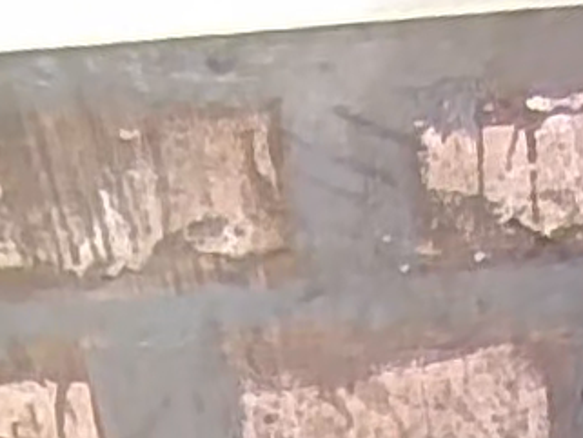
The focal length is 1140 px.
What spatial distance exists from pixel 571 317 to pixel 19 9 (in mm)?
464

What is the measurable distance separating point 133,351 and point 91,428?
105 mm

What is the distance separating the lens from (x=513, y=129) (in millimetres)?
836

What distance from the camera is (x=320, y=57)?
83.5cm

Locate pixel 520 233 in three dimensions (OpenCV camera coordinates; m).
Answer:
(0.178, 0.011, 0.873)

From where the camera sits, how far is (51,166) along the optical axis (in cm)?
92.5

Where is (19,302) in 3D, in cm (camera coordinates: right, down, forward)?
(-21.9, 7.0, 98.1)

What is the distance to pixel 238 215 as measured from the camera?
2.997 ft

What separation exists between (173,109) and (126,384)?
0.895 ft

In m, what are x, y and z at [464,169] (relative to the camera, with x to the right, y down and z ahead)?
(0.131, -0.037, 0.861)

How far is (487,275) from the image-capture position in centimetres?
89.4

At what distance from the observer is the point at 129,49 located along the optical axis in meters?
0.841

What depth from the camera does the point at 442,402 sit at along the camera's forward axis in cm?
96.9

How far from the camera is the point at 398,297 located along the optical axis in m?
0.924

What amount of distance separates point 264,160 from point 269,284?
11.2cm

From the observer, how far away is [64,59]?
865mm
